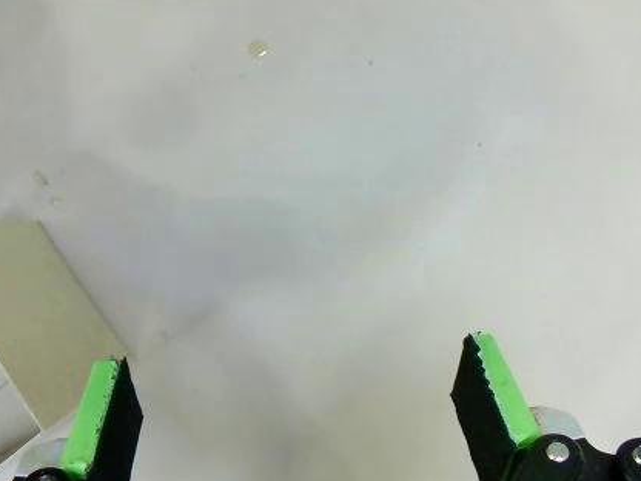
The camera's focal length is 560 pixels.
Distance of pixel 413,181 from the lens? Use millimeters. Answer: 260 mm
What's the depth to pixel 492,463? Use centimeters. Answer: 11.1 cm
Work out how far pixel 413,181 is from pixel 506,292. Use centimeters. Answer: 6.9 cm
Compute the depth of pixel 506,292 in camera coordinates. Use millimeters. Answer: 257 mm
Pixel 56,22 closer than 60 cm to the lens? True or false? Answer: true
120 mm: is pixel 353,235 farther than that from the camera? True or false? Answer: true
